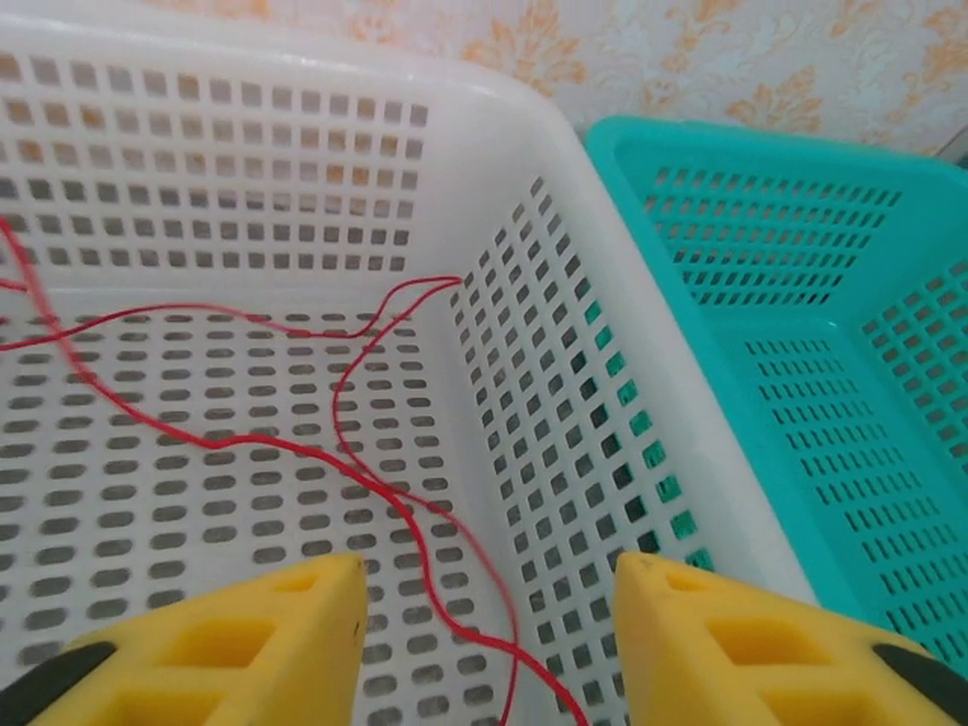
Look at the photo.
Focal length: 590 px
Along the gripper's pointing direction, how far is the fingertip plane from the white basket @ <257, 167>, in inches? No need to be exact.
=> 7 inches
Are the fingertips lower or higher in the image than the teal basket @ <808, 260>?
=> Lower
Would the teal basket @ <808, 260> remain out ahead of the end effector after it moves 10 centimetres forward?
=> Yes
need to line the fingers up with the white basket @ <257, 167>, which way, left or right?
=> Left
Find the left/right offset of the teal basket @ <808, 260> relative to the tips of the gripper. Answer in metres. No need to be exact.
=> Right by 0.18 metres
